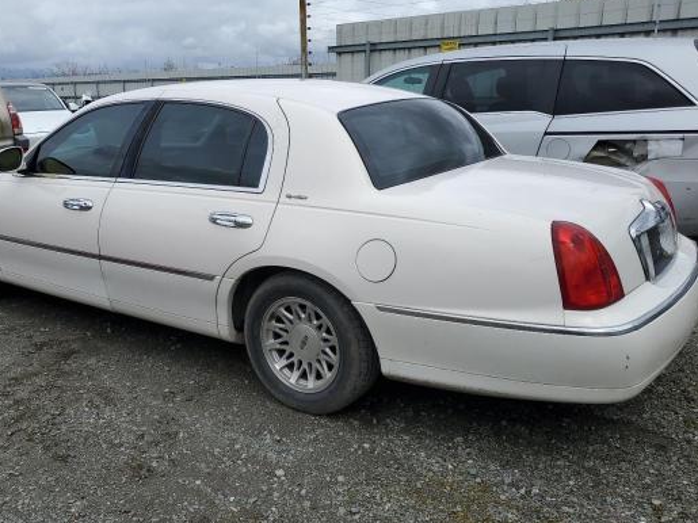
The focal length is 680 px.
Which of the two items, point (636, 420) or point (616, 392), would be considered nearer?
point (616, 392)

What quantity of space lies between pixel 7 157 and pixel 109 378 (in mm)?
1777

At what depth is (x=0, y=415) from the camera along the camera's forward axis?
330cm

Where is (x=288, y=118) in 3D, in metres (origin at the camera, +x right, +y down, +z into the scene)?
(-0.30, -0.70, 3.34)

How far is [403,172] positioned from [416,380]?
974 millimetres

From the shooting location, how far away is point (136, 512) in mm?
2583

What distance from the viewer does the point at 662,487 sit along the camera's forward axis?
2737 millimetres

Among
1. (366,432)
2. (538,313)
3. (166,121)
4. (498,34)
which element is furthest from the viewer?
(498,34)

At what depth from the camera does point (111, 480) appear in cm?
279

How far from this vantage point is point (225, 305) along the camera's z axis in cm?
341

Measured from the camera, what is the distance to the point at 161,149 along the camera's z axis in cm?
375

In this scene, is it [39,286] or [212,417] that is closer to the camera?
[212,417]

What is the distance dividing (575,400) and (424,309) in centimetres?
68

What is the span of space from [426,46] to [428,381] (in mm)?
13867

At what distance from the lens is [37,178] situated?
4247 mm

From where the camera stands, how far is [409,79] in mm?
6572

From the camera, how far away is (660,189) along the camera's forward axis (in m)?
3.67

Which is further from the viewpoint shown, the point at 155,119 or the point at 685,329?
the point at 155,119

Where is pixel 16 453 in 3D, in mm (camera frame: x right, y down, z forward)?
(-1484, 857, 2969)

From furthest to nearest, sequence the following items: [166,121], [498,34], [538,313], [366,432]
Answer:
[498,34], [166,121], [366,432], [538,313]

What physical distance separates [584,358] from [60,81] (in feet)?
108

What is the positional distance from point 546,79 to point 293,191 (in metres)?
3.38

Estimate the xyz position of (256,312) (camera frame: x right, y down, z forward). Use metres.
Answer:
(-0.45, 0.25, 3.32)
